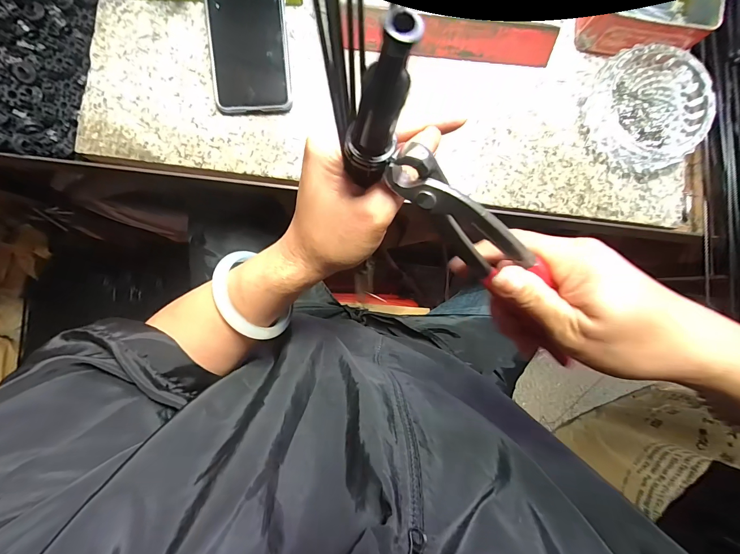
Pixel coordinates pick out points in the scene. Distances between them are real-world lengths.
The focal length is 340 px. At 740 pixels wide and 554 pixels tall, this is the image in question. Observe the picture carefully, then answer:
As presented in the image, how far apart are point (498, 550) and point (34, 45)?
0.575 metres

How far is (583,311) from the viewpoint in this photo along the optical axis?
0.566 feet

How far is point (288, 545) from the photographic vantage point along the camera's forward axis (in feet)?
0.532

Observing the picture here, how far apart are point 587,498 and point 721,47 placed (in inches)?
18.76

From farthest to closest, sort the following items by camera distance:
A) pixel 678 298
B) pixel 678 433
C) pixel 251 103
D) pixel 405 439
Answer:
pixel 678 433 → pixel 251 103 → pixel 405 439 → pixel 678 298

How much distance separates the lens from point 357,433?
8.67 inches

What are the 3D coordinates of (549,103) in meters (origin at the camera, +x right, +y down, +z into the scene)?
(0.194, -0.188, 0.364)

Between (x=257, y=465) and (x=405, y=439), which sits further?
(x=405, y=439)

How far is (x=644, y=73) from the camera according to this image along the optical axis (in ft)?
1.178

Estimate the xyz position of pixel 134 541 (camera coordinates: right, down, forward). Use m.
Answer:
(-0.096, 0.108, 0.136)

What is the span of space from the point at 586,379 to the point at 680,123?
1.046 metres

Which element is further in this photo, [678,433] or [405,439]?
[678,433]

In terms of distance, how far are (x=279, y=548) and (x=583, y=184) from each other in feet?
1.348

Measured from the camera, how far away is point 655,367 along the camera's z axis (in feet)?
0.543

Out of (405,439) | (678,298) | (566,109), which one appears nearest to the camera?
(678,298)

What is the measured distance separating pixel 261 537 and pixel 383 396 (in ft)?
0.413

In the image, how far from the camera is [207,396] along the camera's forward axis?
0.771 ft

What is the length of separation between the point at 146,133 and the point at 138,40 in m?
0.097

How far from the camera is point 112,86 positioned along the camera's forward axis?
335 mm

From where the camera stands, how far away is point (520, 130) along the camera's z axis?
14.21 inches

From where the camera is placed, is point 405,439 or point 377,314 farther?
point 377,314

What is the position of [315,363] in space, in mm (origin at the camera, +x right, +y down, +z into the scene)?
(-45, 72, 277)

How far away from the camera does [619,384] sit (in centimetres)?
121.2
